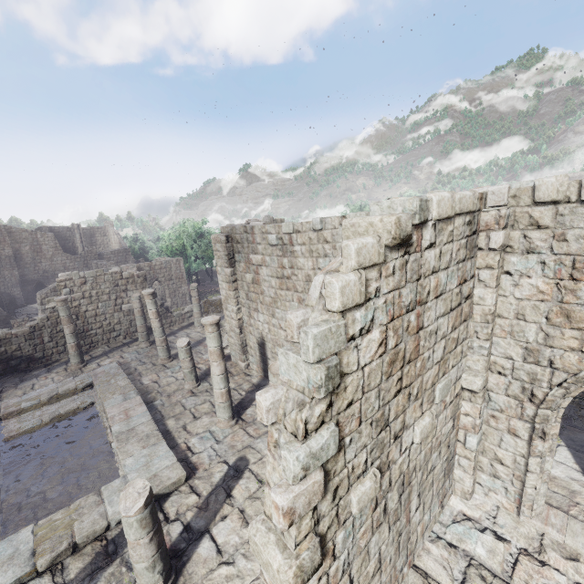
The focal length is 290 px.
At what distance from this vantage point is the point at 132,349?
17.8 meters

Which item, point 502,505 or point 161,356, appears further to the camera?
point 161,356

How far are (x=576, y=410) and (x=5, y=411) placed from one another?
21269 mm

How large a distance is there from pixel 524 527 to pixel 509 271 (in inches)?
213

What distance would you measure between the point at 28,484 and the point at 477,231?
13773 millimetres

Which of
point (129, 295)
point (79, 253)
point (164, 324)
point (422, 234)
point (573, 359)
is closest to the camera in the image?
point (422, 234)

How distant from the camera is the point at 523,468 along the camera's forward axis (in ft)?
19.8

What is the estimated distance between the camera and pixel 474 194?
501 cm

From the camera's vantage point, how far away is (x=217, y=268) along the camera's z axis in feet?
45.3

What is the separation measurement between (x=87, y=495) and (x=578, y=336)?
1226 cm

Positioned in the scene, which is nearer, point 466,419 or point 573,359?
point 573,359

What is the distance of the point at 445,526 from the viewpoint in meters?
6.30

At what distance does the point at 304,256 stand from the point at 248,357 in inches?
270

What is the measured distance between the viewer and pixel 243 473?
8.25 metres

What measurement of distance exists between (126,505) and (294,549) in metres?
3.64

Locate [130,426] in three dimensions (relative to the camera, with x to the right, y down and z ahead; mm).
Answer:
(-5642, 4689, 10172)

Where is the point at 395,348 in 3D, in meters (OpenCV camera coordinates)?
(1.47, 0.80, 4.15)

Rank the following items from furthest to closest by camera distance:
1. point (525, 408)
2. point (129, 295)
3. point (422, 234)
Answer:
point (129, 295) → point (525, 408) → point (422, 234)

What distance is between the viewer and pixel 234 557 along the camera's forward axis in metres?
6.18

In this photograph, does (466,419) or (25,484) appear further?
(25,484)

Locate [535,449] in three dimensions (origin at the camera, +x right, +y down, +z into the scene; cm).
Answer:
(477, 309, 573)

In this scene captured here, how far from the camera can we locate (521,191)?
205 inches

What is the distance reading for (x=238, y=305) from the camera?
534 inches
